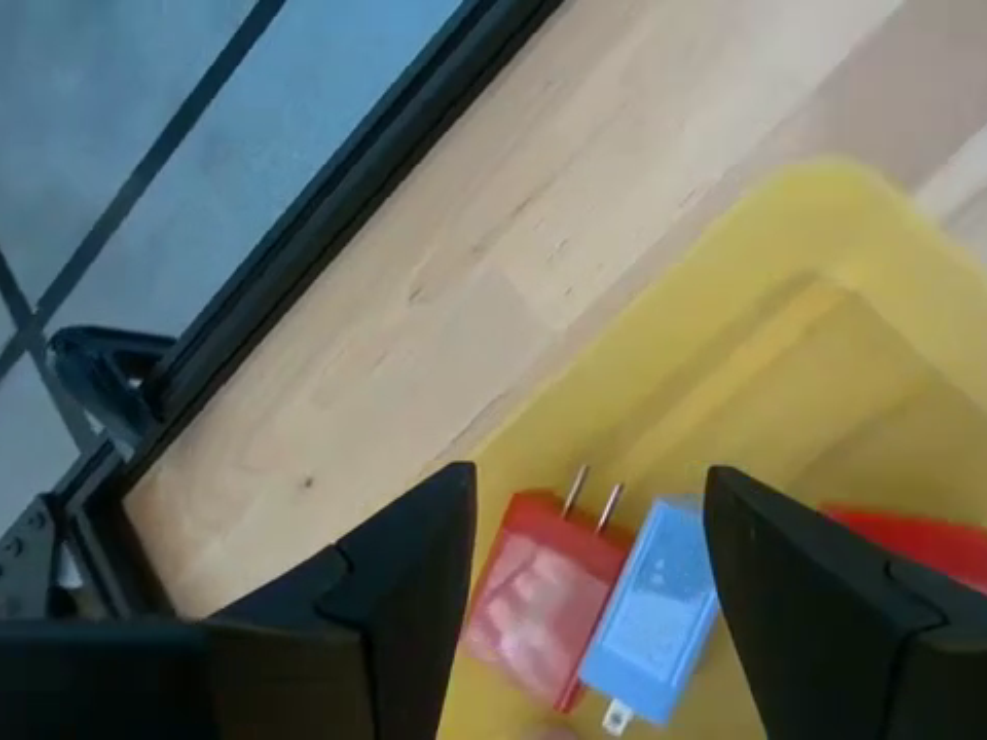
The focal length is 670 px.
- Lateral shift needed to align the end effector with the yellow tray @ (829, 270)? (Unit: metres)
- 0.087 metres right
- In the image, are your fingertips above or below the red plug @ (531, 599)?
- above
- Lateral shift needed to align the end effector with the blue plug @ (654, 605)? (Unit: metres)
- 0.024 metres right
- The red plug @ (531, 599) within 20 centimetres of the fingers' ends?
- yes
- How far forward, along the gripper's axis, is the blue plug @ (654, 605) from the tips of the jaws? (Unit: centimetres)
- 5.1 centimetres
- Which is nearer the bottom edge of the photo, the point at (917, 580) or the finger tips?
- the point at (917, 580)
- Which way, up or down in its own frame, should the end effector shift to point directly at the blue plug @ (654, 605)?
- down
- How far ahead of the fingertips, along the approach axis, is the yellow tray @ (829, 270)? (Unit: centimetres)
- 11.6 centimetres
